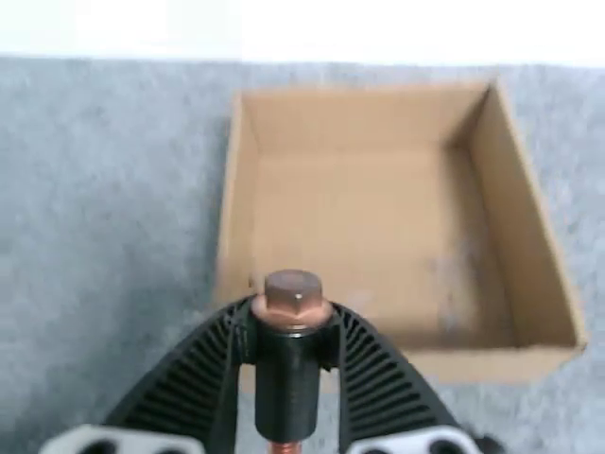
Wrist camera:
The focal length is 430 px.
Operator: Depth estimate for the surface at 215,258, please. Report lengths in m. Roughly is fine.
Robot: It's about 0.25 m away.
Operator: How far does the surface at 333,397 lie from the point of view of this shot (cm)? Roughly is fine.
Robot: About 21 cm from the camera.
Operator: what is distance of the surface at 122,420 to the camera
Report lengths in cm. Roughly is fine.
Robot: Estimated at 8 cm.
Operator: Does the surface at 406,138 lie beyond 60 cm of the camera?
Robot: nope
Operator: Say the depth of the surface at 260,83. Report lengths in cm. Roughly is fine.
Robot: Around 33 cm.
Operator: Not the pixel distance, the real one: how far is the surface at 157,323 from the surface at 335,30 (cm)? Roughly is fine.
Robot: I get 24 cm.
